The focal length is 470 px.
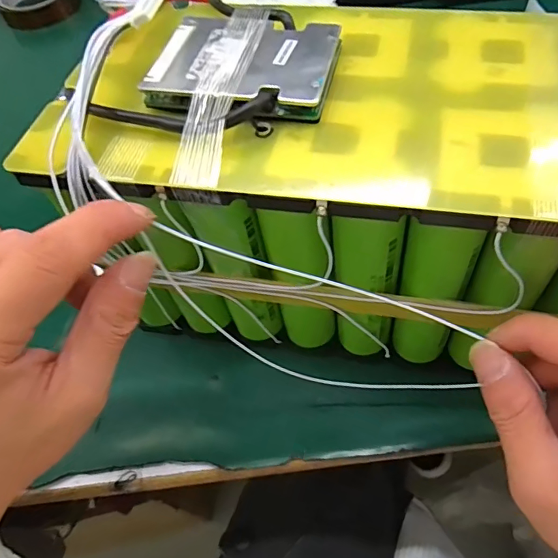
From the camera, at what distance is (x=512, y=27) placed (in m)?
0.227

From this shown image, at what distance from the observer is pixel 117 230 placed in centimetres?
18.0

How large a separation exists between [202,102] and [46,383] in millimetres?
127

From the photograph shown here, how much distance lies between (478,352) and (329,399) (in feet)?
0.360

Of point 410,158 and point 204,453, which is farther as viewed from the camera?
point 204,453

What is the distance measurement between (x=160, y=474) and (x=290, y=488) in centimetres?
13.6

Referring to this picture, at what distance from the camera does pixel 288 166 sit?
7.64 inches

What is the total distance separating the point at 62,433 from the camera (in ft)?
0.604

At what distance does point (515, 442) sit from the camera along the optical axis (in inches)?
7.02

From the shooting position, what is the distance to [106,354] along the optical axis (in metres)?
0.188

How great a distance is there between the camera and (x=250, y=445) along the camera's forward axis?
272 millimetres

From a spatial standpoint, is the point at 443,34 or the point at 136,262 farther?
the point at 443,34

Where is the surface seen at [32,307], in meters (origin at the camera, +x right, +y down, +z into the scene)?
(-0.079, 0.010, 0.160)

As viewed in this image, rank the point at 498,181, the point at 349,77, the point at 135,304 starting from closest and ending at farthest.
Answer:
the point at 498,181, the point at 135,304, the point at 349,77

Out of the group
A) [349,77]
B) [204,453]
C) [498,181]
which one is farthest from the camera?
[204,453]

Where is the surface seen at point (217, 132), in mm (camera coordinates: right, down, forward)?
(-24, -59, 198)

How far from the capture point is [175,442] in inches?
11.19

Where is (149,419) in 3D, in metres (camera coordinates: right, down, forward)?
(-0.080, 0.089, 0.298)

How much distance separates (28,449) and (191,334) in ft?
0.504

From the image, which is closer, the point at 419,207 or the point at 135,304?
the point at 419,207

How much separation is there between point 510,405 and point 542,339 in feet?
0.098

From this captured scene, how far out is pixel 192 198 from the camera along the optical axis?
202 mm

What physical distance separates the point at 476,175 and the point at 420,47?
0.088 meters
